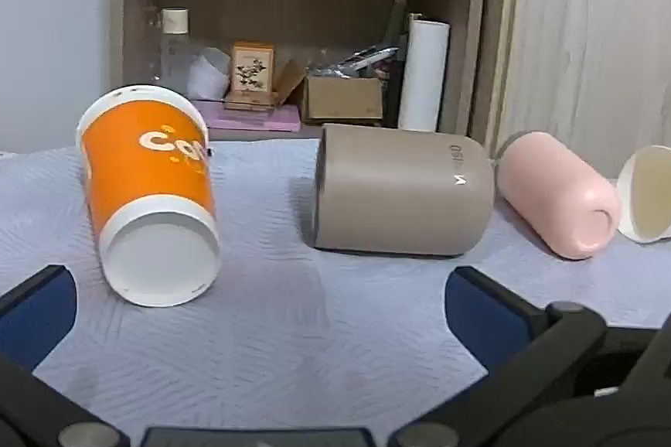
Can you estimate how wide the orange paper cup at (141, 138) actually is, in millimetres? 66
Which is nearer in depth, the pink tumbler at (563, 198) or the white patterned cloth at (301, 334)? white patterned cloth
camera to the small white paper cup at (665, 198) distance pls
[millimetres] 350
